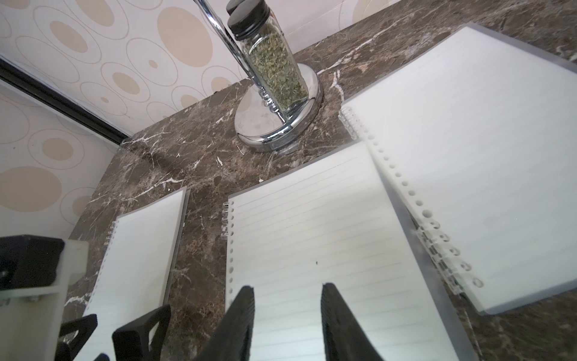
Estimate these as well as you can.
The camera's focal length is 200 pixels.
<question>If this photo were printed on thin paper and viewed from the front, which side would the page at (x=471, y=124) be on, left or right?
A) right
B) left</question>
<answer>A) right</answer>
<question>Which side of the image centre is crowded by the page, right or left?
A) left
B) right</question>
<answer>B) right</answer>
